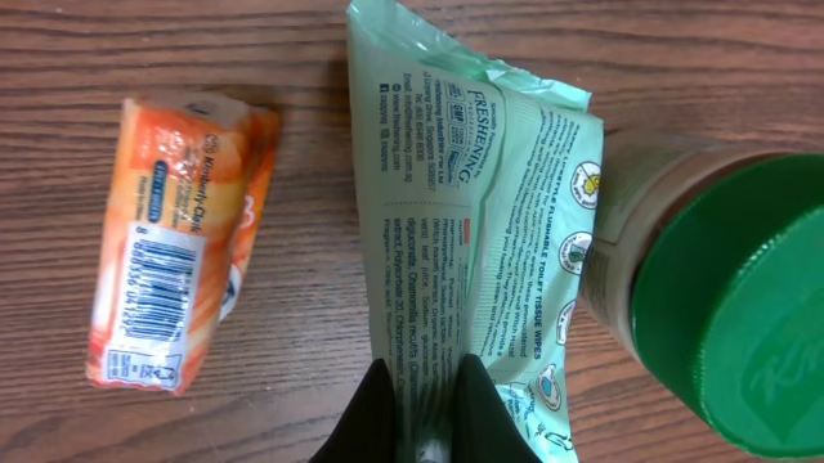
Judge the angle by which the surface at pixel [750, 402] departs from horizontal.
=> 2°.
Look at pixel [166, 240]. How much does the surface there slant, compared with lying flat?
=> 8°.
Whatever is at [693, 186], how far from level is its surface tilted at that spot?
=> 88°.
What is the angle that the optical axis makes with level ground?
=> 70°.
